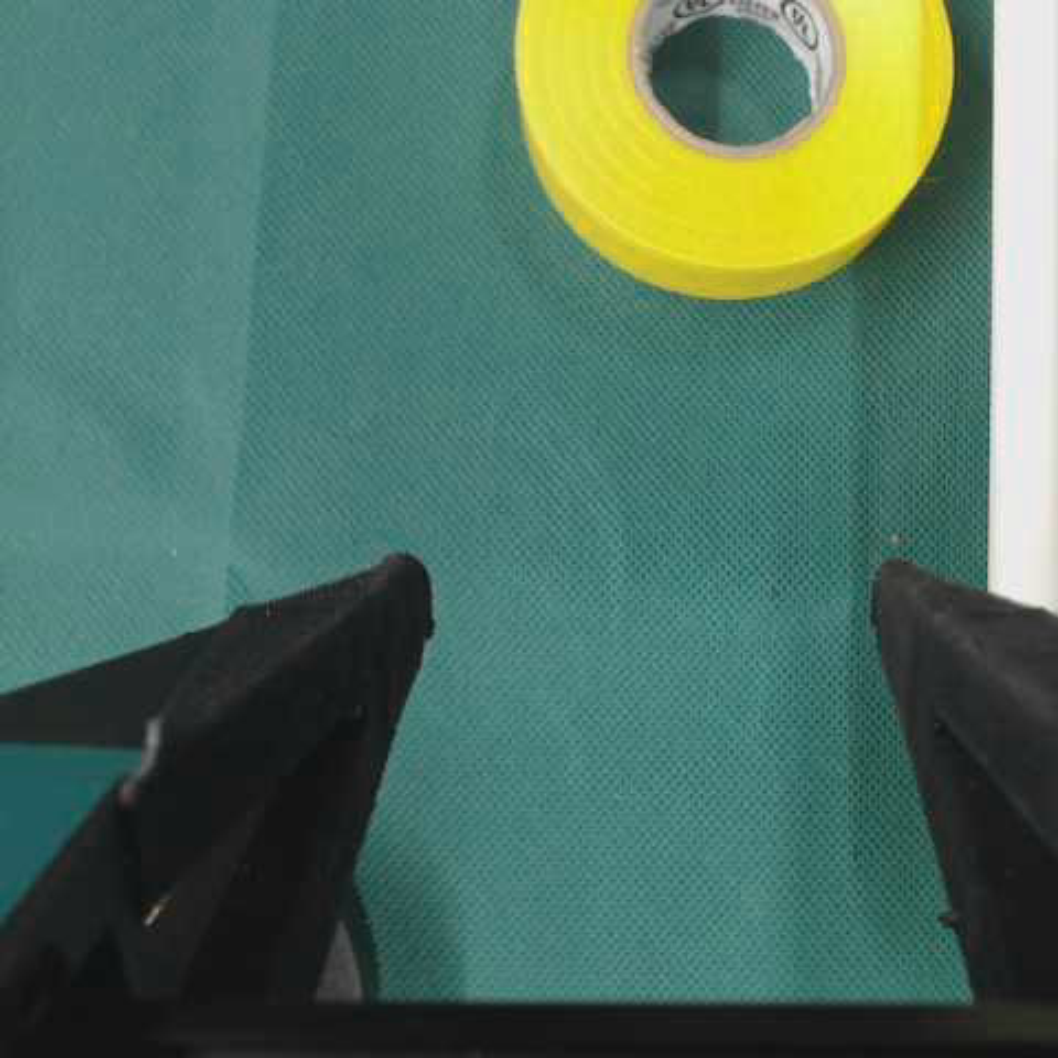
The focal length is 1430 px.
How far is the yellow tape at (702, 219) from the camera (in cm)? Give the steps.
Real size ≈ 6.8 cm
Opposite edges: (530, 149), (933, 149)
Apparent size = 933 - 530 = 403 px
Distance from the camera = focal length × real size / apparent size = 1430 × 6.8 / 403 = 24.1 cm
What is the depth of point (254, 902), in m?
0.121
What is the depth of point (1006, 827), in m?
0.126
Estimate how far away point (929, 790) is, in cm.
13.9
